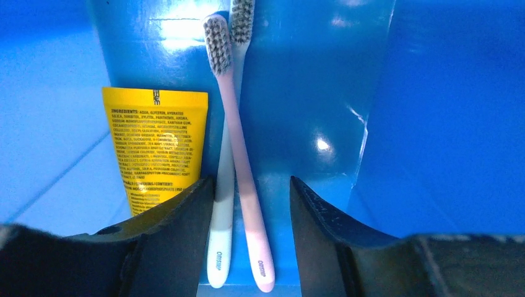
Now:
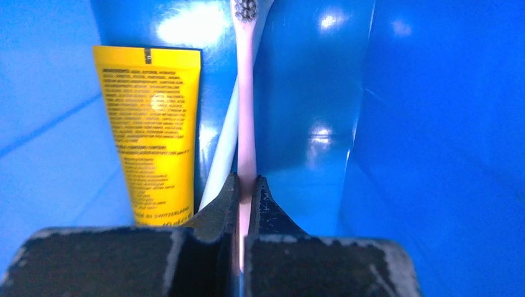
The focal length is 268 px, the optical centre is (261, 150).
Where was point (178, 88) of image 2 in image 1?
[185, 128]
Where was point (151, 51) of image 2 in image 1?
[160, 92]
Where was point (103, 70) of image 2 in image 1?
[112, 111]
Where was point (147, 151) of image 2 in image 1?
[153, 188]
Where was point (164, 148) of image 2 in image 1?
[171, 184]
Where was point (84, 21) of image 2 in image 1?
[94, 64]
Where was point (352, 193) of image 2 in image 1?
hidden
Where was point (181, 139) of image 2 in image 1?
[187, 176]
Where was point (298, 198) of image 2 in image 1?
hidden
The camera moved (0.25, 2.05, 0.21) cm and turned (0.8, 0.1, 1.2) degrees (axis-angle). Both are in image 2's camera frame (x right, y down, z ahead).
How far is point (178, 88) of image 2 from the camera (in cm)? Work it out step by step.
Same point in image 1: (185, 128)
Lens distortion: small
Without the rotation = (185, 128) rotated by (-0.8, -0.1, -1.2) degrees = (184, 133)
Parallax in y = 133 - 88 = 45 px
Pixels from centre = 133 - 150 = -17 px
Depth = (focal length * move down - pixels from centre * move ahead) / parallax = (268 * 2.05 - (-17) * 0.21) / 45 = (549.4 - (-3.57)) / 45 = 552.97 / 45 = 12.3 cm
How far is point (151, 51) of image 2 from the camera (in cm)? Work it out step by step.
Same point in image 1: (160, 92)
Lens distortion: small
Without the rotation = (160, 92) rotated by (-0.8, -0.1, -1.2) degrees = (159, 98)
Parallax in y = 98 - 51 = 47 px
Pixels from centre = 98 - 150 = -52 px
Depth = (focal length * move down - pixels from centre * move ahead) / parallax = (268 * 2.05 - (-52) * 0.21) / 47 = (549.4 - (-10.92)) / 47 = 560.32 / 47 = 11.9 cm
